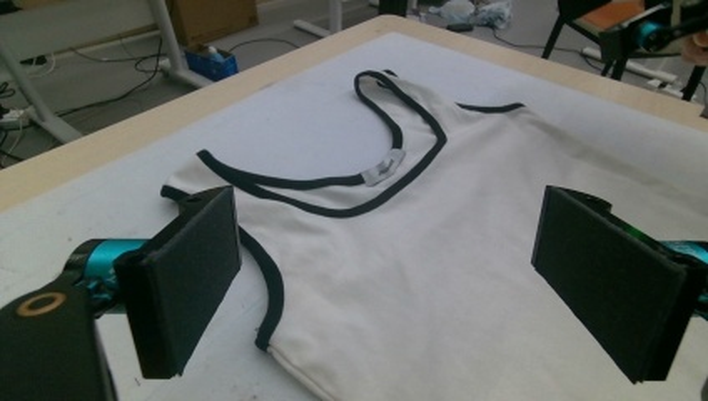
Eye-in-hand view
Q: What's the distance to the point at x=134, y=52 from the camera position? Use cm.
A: That's 199.4cm.
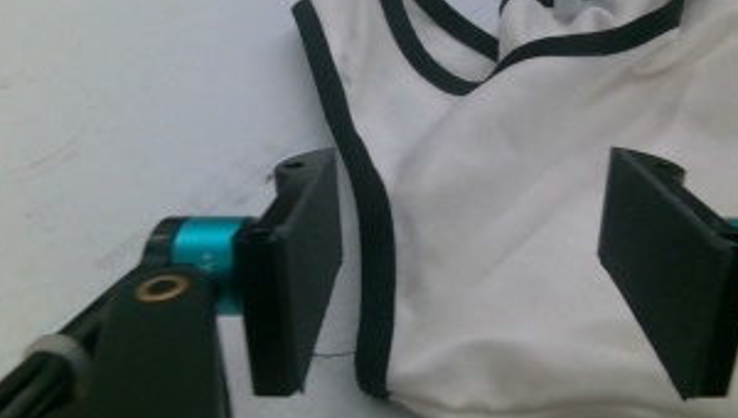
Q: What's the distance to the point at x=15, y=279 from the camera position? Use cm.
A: That's 17.3cm.
